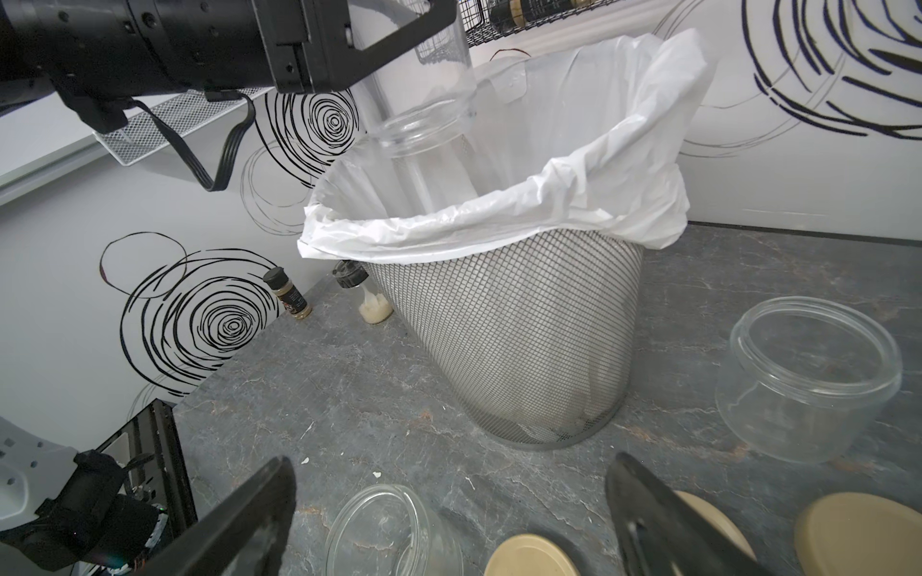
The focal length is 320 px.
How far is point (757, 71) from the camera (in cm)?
37.2
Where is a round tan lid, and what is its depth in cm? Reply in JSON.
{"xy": [526, 555], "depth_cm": 26.7}
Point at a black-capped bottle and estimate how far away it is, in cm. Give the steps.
Location: (276, 279)
Edge pixels: (269, 269), (306, 316)
Apparent size = √((306 - 269)² + (316 - 269)²) = 60 px
True size ≈ 11.3 cm
Depth = focal length · true size / apparent size = 320 · 11.3 / 60 = 60.3 cm
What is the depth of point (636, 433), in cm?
31.7
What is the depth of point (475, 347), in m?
0.229
